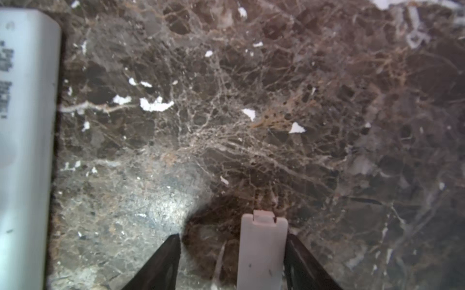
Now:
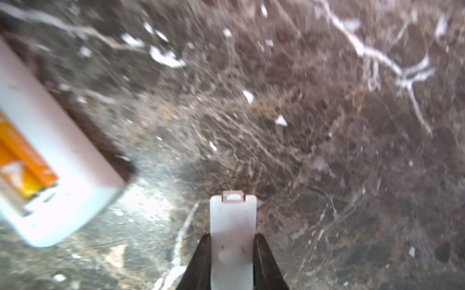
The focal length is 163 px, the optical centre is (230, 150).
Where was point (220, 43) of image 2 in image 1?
[204, 67]
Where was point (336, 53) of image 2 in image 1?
[348, 20]
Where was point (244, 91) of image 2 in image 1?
[243, 110]
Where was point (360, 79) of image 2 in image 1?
[393, 40]
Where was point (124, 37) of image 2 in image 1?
[114, 99]
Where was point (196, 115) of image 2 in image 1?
[199, 152]
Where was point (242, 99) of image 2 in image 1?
[243, 119]
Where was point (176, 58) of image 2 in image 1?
[165, 100]
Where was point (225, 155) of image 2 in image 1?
[240, 186]
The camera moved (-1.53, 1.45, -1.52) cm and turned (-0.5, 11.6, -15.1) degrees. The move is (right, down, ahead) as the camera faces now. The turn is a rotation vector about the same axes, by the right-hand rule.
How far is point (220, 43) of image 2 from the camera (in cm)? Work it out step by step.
Match in image 1: (204, 67)
Lens distortion: small, but non-square pixels can throw off triangulation
Estimated depth ~ 10.8 cm
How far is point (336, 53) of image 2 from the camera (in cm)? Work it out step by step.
Match in image 1: (348, 20)
Lens distortion: small, but non-square pixels can throw off triangulation
Estimated depth ~ 11.7 cm
